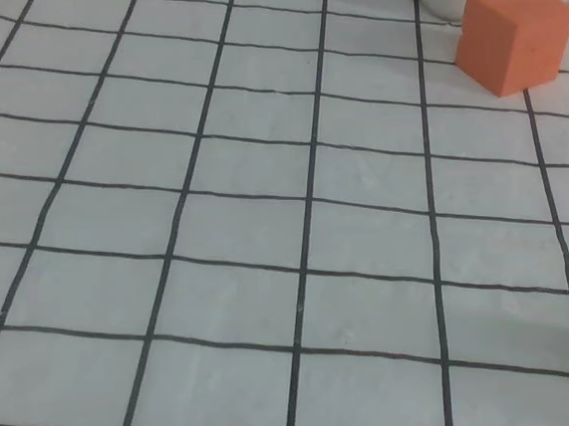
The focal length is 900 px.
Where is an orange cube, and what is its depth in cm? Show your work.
Pixel: (516, 21)
Edges: (463, 23), (563, 52)
Apparent size = √((563 - 463)² + (52 - 23)²) = 104 px
Physical size ≈ 4.7 cm
Depth = focal length × physical size / apparent size = 900 × 4.7 / 104 = 40.7 cm
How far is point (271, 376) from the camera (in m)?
0.279
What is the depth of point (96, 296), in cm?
29.9
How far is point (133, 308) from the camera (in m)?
0.296
